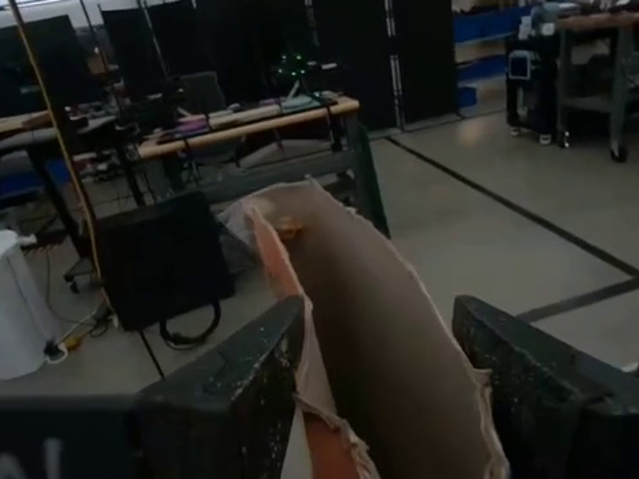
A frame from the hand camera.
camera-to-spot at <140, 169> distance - 2.6 m
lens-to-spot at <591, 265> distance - 2.0 m
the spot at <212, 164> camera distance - 2.6 m
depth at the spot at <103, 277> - 2.0 m
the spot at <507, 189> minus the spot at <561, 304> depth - 1.2 m
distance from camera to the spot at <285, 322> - 0.1 m
